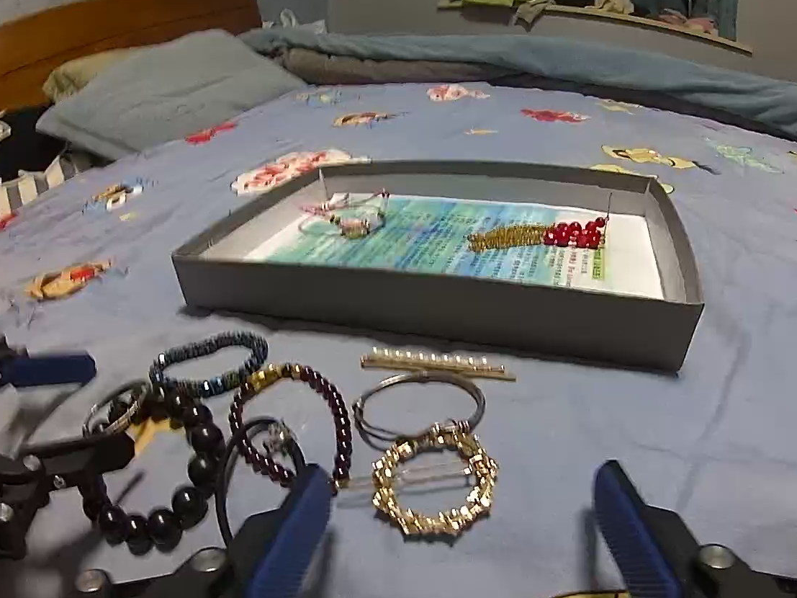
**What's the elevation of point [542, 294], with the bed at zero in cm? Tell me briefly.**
It's 3.2 cm up.

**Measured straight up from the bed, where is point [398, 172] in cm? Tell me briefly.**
Its height is 1.9 cm.

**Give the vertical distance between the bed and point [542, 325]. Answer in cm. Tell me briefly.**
Its height is 1.6 cm.

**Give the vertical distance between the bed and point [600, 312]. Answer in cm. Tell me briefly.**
Its height is 2.7 cm.

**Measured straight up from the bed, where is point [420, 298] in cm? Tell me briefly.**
It's 2.1 cm up.

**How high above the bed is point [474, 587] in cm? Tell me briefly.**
It's 0.0 cm up.

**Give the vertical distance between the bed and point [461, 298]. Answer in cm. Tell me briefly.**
It's 2.4 cm up.

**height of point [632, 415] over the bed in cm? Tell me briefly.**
Its height is 0.0 cm.

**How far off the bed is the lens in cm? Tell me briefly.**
It's 12.7 cm up.

